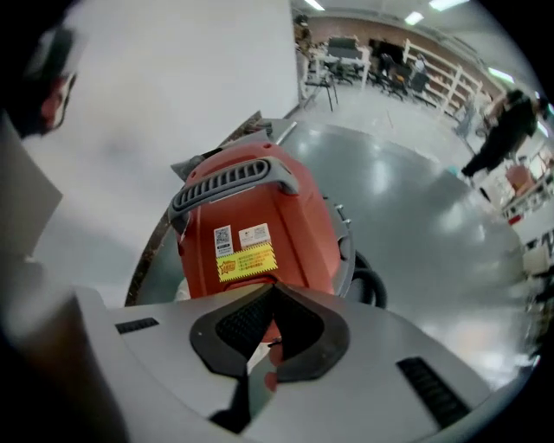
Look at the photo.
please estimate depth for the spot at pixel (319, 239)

5.2 inches

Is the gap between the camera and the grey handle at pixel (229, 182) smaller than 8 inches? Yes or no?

yes

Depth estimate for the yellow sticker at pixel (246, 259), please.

4.8 inches

